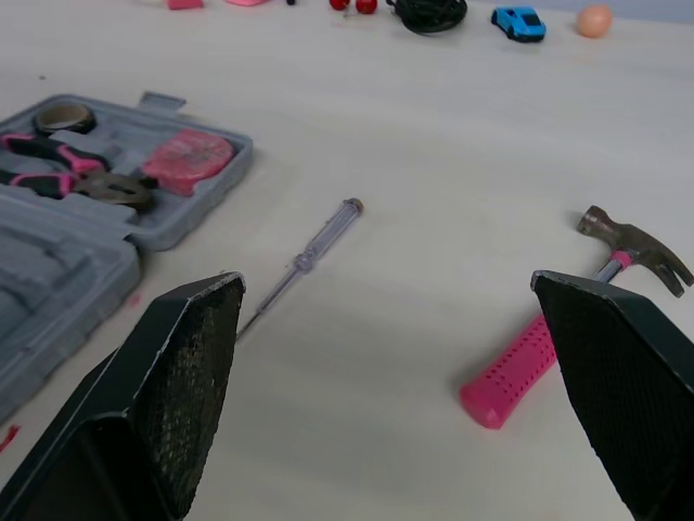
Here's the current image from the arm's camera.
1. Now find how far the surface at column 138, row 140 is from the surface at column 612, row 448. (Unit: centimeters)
35.6 centimeters
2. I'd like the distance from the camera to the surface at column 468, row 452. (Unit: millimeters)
178 millimeters
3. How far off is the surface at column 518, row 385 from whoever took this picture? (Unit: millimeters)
194 millimeters
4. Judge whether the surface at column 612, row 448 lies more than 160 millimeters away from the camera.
no
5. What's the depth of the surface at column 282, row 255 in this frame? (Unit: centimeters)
25.6 centimeters
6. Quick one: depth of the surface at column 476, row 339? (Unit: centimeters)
21.9 centimeters
